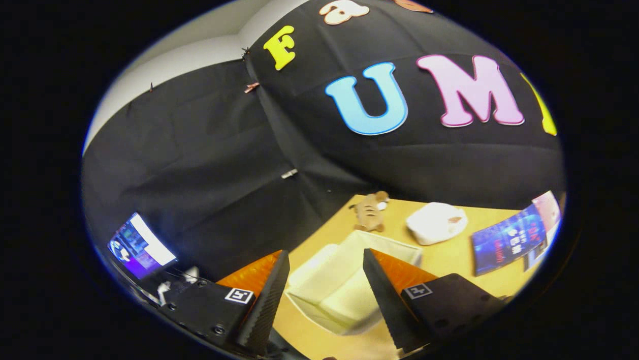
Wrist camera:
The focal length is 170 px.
[request] depth of the stuffed toy at (369, 212)
Use a full sentence.
[reply] Relative to the camera, the stuffed toy at (369, 212) sits at a depth of 61.5 centimetres.
[request] Is the spot at pixel (400, 189) further back in the scene than the spot at pixel (230, 93)?
[reply] no
[request] how far away is the stuffed toy at (369, 212) from the spot at pixel (230, 93)
Use a full sentence.
[reply] The distance of the spot at pixel (230, 93) from the stuffed toy at (369, 212) is about 118.1 centimetres.
[request] Camera distance of the spot at pixel (355, 261)? Use a full sentence.
[reply] Measured from the camera, the spot at pixel (355, 261) is 40.8 centimetres away.
[request] I'd like the distance from the camera to the spot at pixel (320, 96). Use a full sentence.
[reply] From where the picture was taken, the spot at pixel (320, 96) is about 69.7 centimetres away.
[request] Let me know the depth of the spot at pixel (456, 251). Use a full sentence.
[reply] The camera sees the spot at pixel (456, 251) at a depth of 32.3 centimetres.
